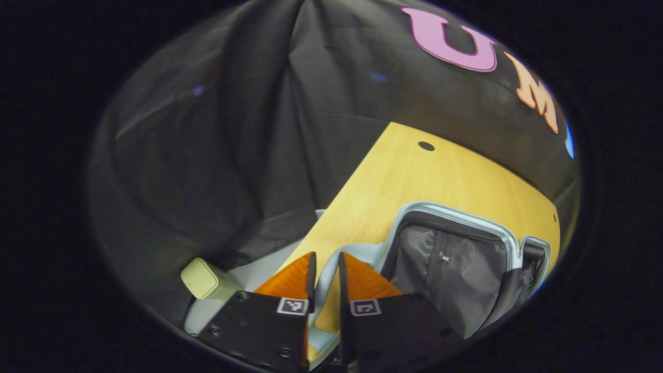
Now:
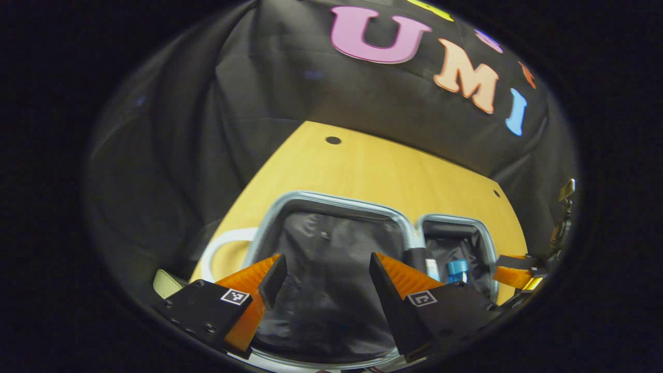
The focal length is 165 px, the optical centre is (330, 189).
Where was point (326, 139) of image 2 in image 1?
[418, 143]
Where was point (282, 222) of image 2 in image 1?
[398, 236]
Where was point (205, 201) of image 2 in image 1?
[270, 196]
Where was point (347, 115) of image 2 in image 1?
[437, 119]
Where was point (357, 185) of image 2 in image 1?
[459, 198]
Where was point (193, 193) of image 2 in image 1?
[258, 186]
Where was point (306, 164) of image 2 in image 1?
[407, 168]
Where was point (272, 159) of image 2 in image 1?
[367, 158]
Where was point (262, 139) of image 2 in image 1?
[343, 136]
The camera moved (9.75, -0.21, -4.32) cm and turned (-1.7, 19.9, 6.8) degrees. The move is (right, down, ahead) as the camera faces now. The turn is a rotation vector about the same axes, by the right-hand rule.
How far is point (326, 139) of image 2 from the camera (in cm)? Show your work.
Same point in image 1: (418, 143)
Lens distortion: too large to triangulate
Estimated depth ≈ 52.2 cm
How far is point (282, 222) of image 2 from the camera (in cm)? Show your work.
Same point in image 1: (398, 236)
Lens distortion: too large to triangulate
Estimated depth ≈ 23.7 cm
